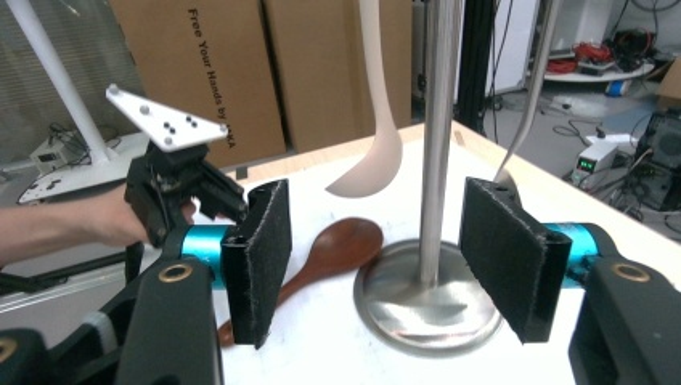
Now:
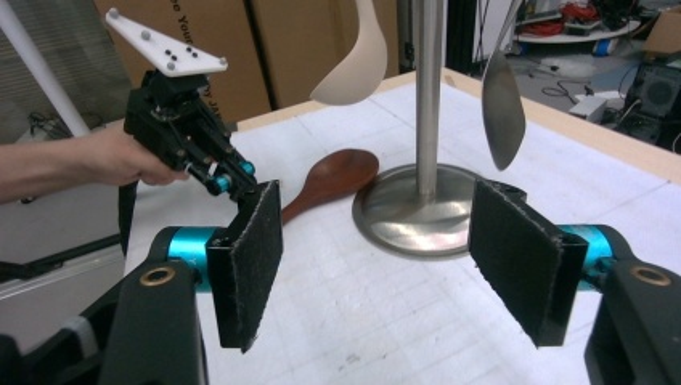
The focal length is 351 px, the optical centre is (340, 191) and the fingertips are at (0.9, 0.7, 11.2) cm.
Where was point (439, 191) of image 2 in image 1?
[441, 274]
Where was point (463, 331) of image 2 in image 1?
out of view
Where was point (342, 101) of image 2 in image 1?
[356, 195]
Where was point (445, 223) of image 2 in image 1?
[446, 311]
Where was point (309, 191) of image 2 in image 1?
[312, 265]
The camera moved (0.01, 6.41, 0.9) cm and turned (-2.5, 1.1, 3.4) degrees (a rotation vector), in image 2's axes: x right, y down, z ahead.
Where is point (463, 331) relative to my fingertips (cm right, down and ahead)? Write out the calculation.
Match in image 1: out of view, so can't triangulate
Depth ≈ 23.8 cm
Right of the camera = (x - centre x) * depth / focal length = (463 - 340) * 23.8 / 351 = 8.3 cm
Down from the camera = (y - centre y) * depth / focal length = (331 - 191) * 23.8 / 351 = 9.5 cm
From the fingertips = (right, down, depth) - fingertips = (8.3, 9.5, 23.8) - (0.9, 0.7, 11.2) = (7.4, 8.8, 12.6) cm
Is that point where the fingertips would close? no
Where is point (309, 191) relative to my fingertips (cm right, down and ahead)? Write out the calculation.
Match in image 1: (312, 265)
Lens distortion: small
Corrected for the turn = (312, 265) rotated by (2.5, -1.1, -3.4) degrees = (309, 251)
Disparity in y = 251 - 191 = 60 px
Pixels from centre = 251 - 191 = 60 px
Depth = (focal length * move down - pixels from centre * move ahead) / disparity = (351 * 6.41 - 60 * 0.9) / 60 = (2249.91 - 54) / 60 = 2195.91 / 60 = 36.6 cm
Right of the camera = (x - centre x) * depth / focal length = (309 - 340) * 36.6 / 351 = -3.2 cm
Down from the camera = (y - centre y) * depth / focal length = (191 - 191) * 36.6 / 351 = 0.0 cm
From the fingertips = (right, down, depth) - fingertips = (-3.2, 0.0, 36.6) - (0.9, 0.7, 11.2) = (-4.1, -0.7, 25.4) cm
Is that point where the fingertips would close? no
